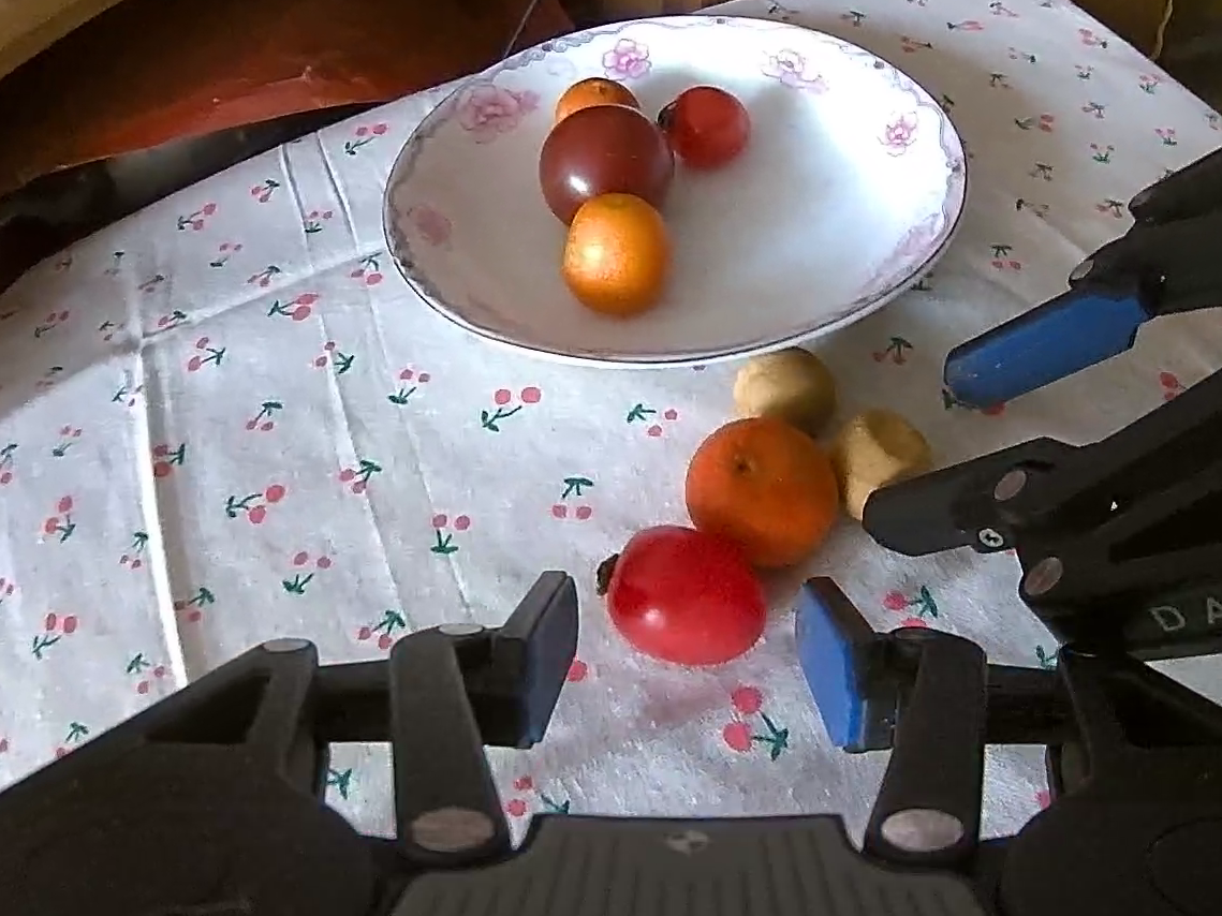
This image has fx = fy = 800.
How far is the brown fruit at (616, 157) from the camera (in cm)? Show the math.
Physical size ≈ 4.0 cm
Opposite edges: (540, 172), (669, 148)
Size in pixels = √((669 − 540)² + (172 − 148)²) = 131 px
Distance from the camera = focal length × physical size ÷ size in pixels = 800 × 4.0 ÷ 131 = 24.4 cm
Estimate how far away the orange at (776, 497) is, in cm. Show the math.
Physical size ≈ 3.4 cm
Opposite edges: (700, 447), (828, 531)
Size in pixels = √((828 − 700)² + (531 − 447)²) = 153 px
Distance from the camera = focal length × physical size ÷ size in pixels = 800 × 3.4 ÷ 153 = 17.8 cm
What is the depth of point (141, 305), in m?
0.255
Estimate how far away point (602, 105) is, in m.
0.237
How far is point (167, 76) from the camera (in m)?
0.274
